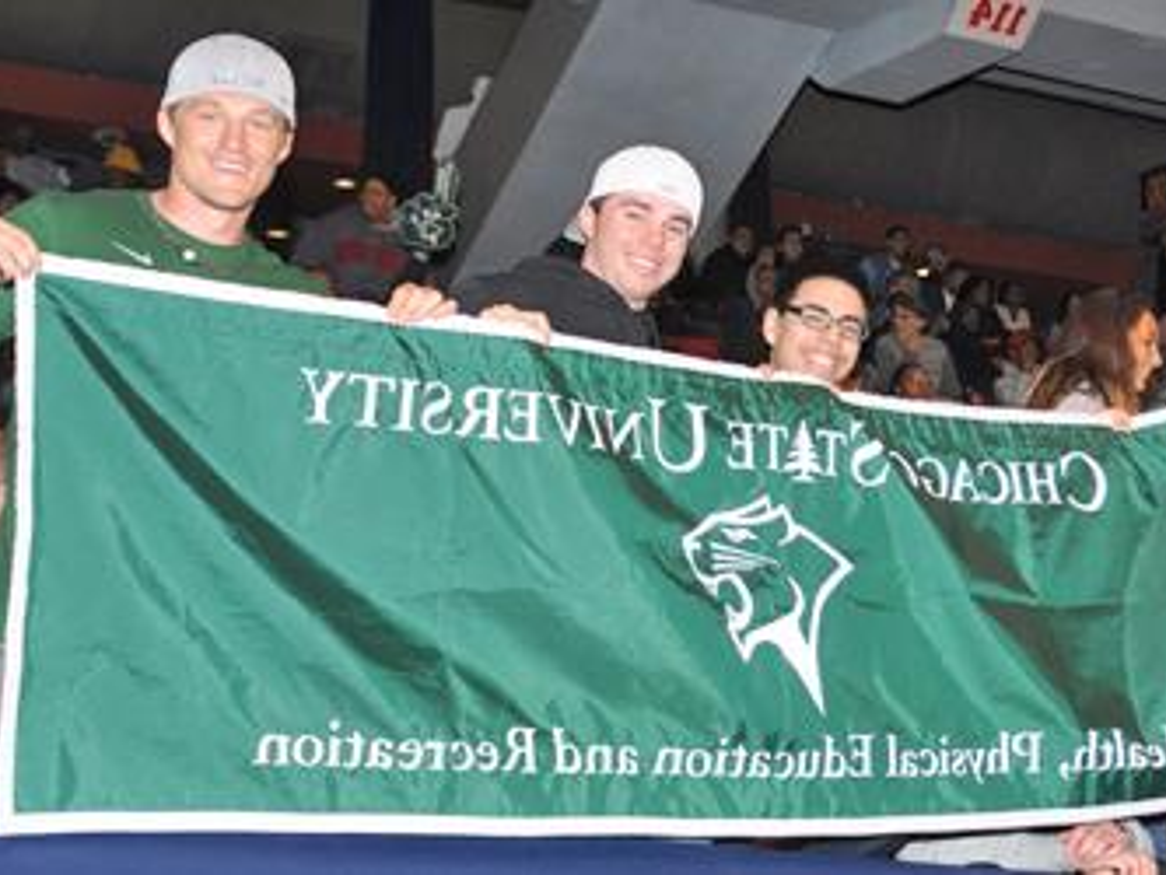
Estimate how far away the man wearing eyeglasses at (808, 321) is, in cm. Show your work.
Edges: (822, 268), (822, 383)
Actual span ≈ 22.8 cm
Span in the image = 383 − 268 = 115 px
Focal length ≈ 2070 px
Depth = focal length × actual span / span in the image = 2070 × 22.8 / 115 = 410.4 cm
